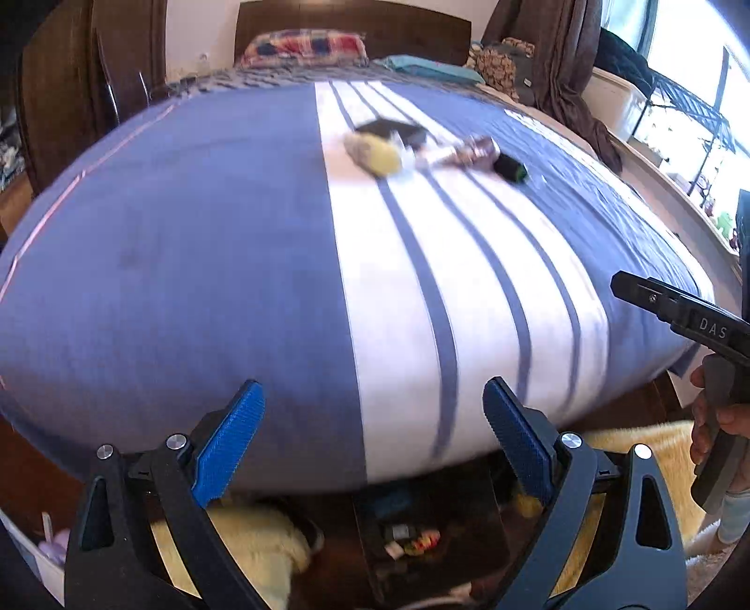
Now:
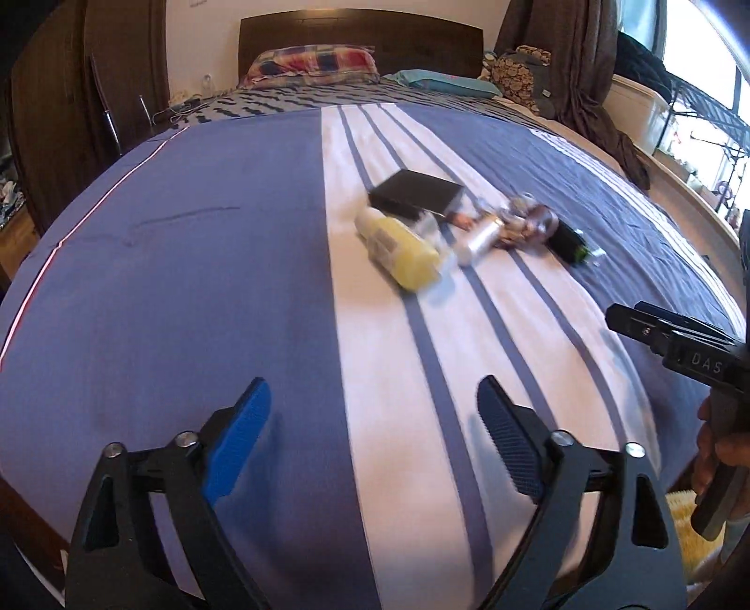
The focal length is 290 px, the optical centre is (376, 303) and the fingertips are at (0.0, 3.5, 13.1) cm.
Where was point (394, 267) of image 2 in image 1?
[370, 158]
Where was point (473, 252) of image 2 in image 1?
[429, 162]
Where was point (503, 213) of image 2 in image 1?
[458, 146]
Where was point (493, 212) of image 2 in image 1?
[449, 144]
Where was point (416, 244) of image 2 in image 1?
[385, 144]
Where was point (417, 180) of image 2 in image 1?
[390, 122]
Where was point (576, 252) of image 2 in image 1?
[516, 173]
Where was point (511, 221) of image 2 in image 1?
[463, 151]
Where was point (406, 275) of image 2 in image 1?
[378, 162]
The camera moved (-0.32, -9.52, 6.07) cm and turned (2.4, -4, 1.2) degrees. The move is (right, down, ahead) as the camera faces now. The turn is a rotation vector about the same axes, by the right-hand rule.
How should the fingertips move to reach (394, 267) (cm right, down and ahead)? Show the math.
Same point in image 1: (370, 158)
Lens distortion: too large to triangulate
Depth by eye ≈ 17.9 cm
Right of the camera = (x - centre x) · depth / focal length = (394 - 376) · 17.9 / 290 = 1.1 cm
Down from the camera = (y - centre y) · depth / focal length = (267 - 303) · 17.9 / 290 = -2.2 cm
Offset = (right, down, depth) - fingertips = (1.1, -2.2, 17.9) - (0.0, 3.5, 13.1) = (1.1, -5.7, 4.8) cm
Between the fingers? no
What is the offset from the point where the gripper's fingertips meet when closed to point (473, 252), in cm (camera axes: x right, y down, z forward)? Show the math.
Same point in image 1: (429, 162)
Lens distortion: too large to triangulate
Depth by eye ≈ 20.4 cm
Right of the camera ≈ 7.2 cm
Down from the camera ≈ -3.7 cm
Offset = (right, down, depth) - fingertips = (7.2, -3.7, 20.4) - (0.0, 3.5, 13.1) = (7.2, -7.2, 7.3) cm
Between the fingers? no
